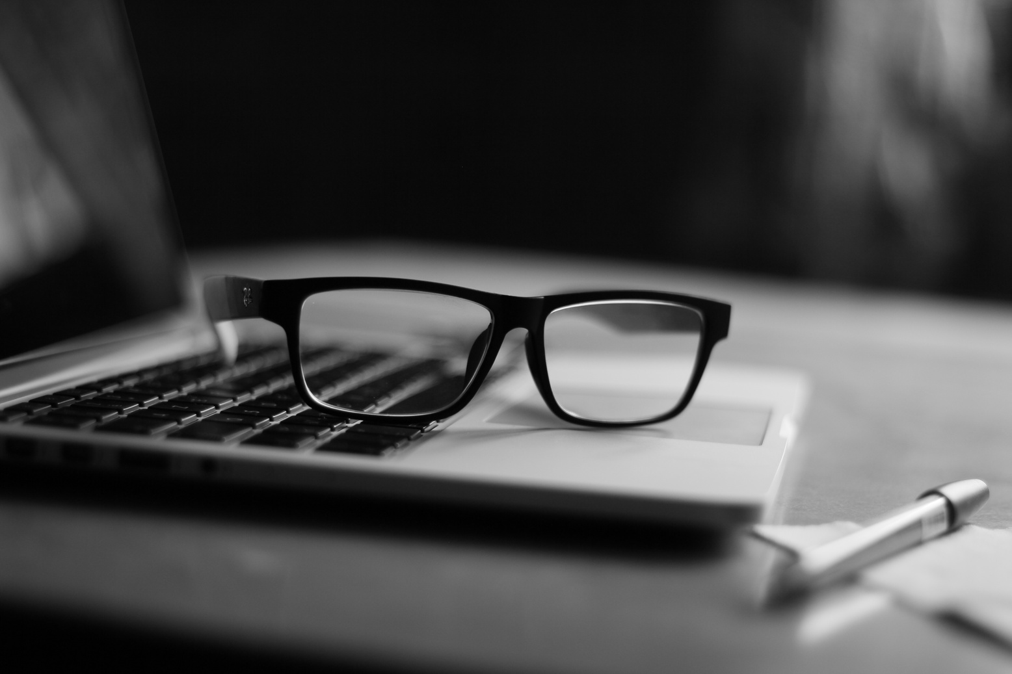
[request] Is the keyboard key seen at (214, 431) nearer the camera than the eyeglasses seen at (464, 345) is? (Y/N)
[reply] Y
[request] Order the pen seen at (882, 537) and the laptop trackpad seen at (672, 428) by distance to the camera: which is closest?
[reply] The pen
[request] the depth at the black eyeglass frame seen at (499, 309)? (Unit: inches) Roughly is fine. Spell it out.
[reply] Thirteen inches
